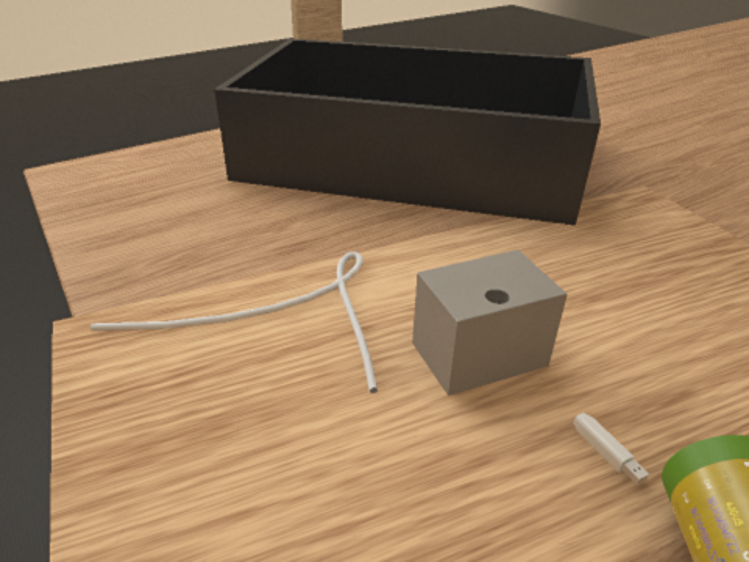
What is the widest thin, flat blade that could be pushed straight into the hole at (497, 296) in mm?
16 mm
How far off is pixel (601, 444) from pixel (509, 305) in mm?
101 mm
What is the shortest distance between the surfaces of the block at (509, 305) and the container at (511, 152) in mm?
170 mm
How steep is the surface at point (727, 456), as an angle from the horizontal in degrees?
21°
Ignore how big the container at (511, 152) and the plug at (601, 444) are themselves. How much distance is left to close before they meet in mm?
266 mm
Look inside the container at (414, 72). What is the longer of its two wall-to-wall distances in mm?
370 mm
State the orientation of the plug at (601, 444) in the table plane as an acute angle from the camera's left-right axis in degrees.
63°
